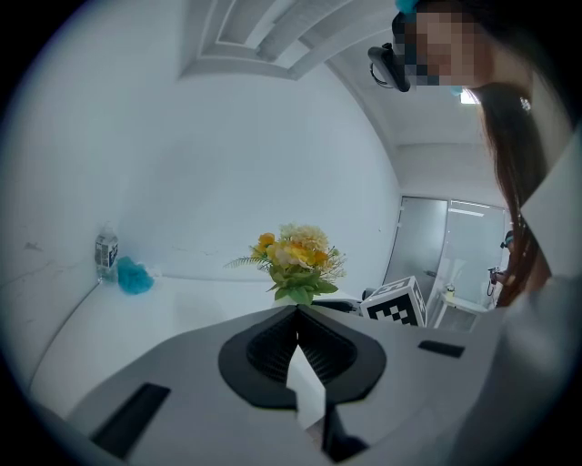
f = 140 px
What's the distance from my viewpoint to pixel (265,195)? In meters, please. 0.656 meters
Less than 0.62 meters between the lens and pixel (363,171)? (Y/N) N
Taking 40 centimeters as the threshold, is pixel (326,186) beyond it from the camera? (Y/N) Y
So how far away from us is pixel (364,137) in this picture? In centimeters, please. 113.6 centimeters
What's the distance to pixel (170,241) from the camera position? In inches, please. 17.5 inches
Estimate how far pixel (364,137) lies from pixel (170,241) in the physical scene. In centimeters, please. 172.8 centimeters
